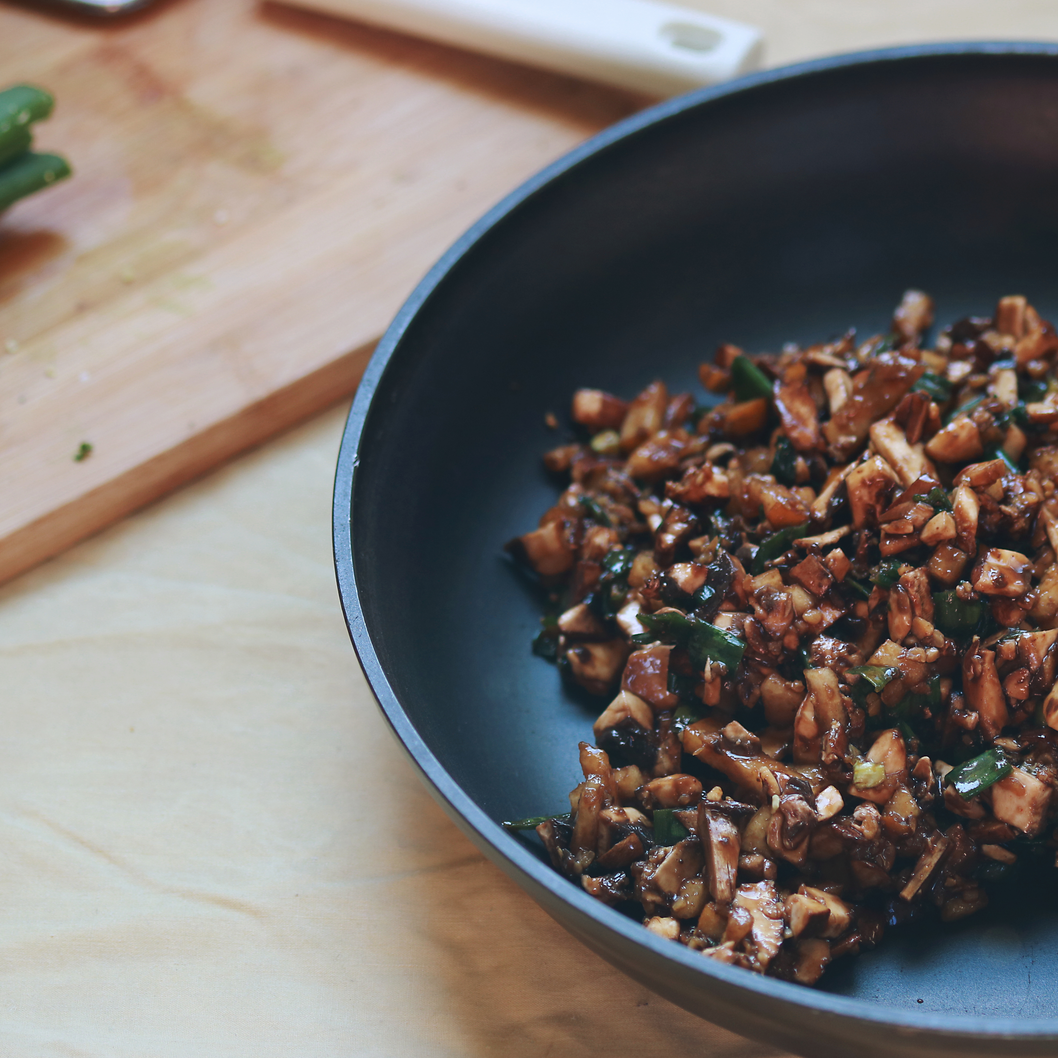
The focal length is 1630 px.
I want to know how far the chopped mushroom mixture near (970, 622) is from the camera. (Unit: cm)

30.3 cm

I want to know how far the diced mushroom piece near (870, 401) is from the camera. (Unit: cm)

32.8 cm

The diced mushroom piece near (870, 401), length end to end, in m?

0.025 m

